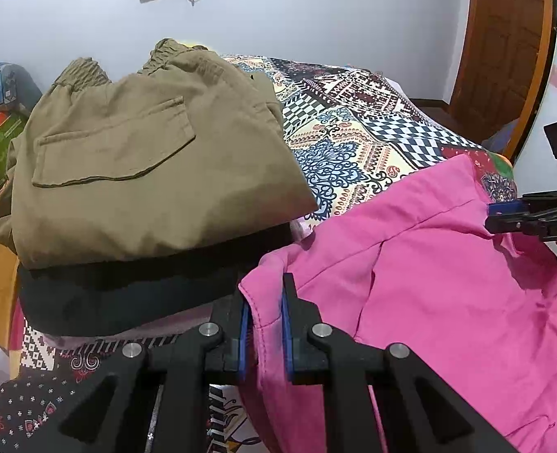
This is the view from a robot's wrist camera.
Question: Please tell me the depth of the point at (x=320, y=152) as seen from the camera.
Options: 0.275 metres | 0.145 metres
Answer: 0.275 metres

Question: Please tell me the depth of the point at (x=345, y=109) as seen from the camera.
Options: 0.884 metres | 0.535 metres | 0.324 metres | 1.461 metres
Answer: 0.324 metres

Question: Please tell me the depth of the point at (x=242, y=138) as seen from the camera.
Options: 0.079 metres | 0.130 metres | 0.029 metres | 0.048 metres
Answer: 0.130 metres

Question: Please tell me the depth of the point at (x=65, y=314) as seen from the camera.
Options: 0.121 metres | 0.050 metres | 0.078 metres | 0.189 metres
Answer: 0.121 metres

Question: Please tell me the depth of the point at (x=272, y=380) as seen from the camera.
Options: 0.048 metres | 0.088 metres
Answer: 0.088 metres

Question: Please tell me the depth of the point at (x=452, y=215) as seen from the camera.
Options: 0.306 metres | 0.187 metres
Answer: 0.187 metres

